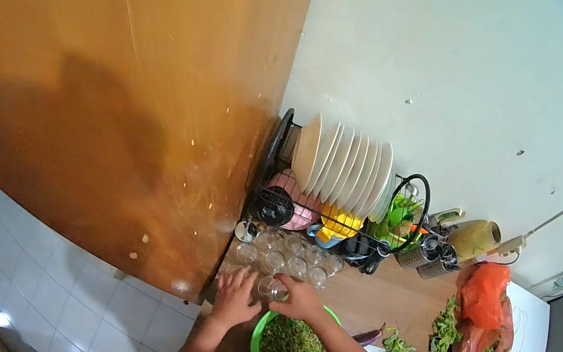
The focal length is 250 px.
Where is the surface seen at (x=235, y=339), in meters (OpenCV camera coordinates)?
(-0.177, 0.656, 0.831)

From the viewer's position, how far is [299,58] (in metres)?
0.55

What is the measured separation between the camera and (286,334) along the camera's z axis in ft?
2.00

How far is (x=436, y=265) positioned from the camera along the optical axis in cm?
75.5

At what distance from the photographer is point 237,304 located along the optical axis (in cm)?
49.7

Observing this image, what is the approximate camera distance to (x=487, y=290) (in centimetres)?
72.9

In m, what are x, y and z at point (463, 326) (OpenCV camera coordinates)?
(0.786, 0.595, 0.681)

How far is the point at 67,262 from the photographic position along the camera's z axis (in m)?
1.20

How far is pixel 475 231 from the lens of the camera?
0.70 meters

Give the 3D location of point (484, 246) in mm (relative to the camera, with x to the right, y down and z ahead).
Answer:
(768, 234, 668)

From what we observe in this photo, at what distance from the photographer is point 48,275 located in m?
1.01

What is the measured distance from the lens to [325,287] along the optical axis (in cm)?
73.0
